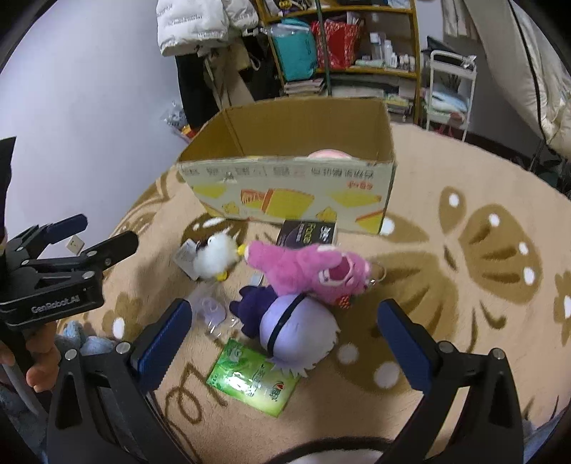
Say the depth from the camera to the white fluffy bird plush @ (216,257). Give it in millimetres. 245 millimetres, roughly.
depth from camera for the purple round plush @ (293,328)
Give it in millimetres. Approximately 170 millimetres.
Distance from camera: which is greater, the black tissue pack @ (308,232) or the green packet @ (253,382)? The black tissue pack is the more distant one.
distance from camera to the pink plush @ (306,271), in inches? Roughly 7.5 inches.
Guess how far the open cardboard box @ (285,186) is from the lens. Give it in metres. That's 0.218 metres.
